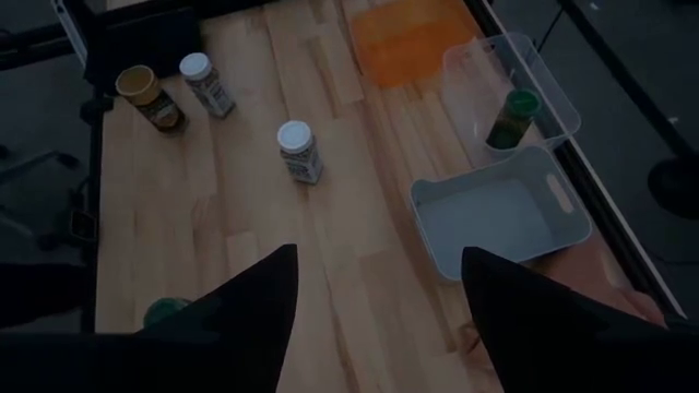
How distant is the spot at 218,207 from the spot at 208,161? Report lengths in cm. 9.1
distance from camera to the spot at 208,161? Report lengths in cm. 59.3
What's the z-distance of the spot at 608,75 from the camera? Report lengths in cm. 158.7
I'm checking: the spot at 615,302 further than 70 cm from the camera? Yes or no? No.
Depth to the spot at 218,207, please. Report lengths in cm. 55.7
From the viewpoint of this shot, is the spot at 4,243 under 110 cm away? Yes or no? No.
